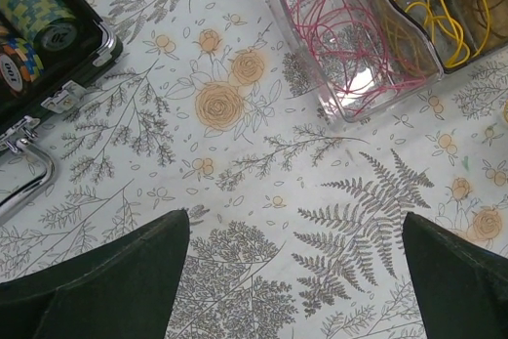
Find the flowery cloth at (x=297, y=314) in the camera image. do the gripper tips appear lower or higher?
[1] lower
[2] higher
2

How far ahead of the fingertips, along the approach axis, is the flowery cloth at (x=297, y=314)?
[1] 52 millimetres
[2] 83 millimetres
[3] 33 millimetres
3

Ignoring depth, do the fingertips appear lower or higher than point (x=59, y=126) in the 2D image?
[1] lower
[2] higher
1

